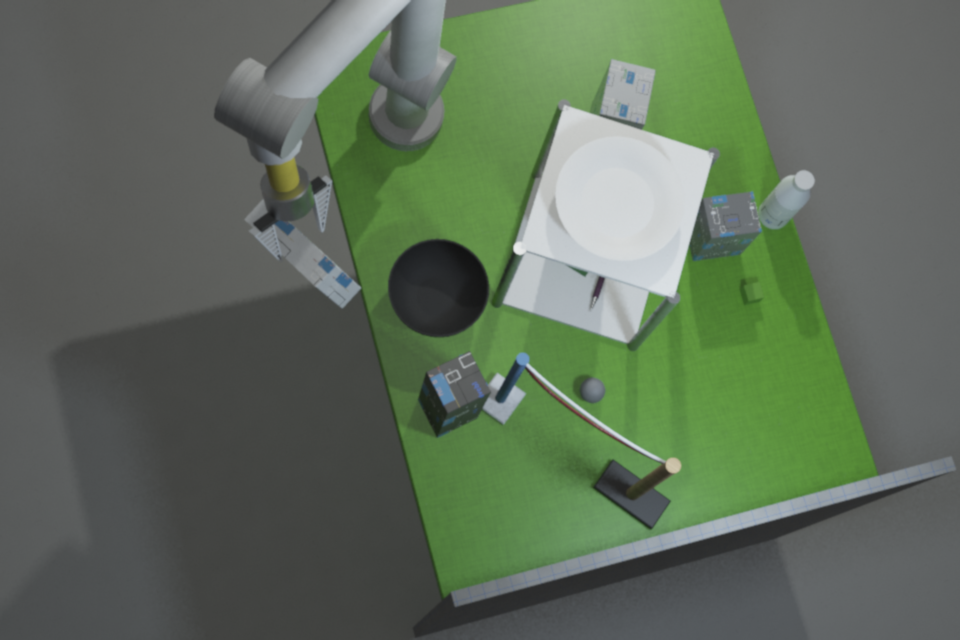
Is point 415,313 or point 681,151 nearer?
point 681,151

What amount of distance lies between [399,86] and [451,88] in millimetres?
242

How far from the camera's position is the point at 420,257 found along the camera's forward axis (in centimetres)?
228.9

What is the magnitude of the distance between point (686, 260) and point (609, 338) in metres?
0.18

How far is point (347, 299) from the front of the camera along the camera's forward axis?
2.15 metres

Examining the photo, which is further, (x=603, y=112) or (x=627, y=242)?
(x=603, y=112)

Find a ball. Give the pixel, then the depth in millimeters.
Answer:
[592, 390], 2249 millimeters

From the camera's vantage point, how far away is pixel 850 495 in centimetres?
203.9

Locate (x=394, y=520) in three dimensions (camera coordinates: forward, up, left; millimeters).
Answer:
(2829, -380, 162)

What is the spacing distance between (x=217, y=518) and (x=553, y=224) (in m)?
1.08

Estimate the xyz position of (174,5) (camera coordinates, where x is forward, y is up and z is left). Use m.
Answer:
(3.048, 0.642, 0.624)

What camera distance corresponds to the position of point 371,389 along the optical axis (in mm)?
2888

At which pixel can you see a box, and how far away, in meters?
[453, 394], 2.065 meters

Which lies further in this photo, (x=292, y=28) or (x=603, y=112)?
(x=292, y=28)

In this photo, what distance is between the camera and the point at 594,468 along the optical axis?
2.26m

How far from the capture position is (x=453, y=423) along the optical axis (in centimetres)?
218.1

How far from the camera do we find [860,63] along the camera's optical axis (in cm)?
317.4

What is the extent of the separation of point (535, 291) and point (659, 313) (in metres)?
0.27

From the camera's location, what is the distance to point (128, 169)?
2950mm
